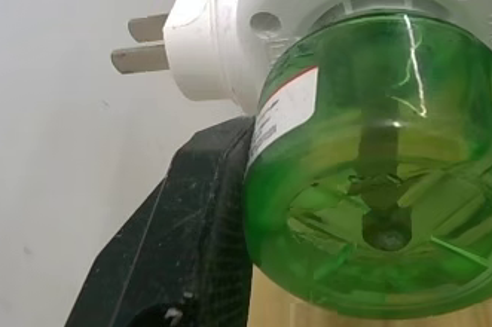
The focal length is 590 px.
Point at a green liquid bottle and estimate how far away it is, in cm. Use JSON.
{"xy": [399, 199], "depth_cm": 7.4}
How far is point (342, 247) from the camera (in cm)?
7.9
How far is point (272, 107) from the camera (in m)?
0.081
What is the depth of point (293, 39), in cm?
9.6
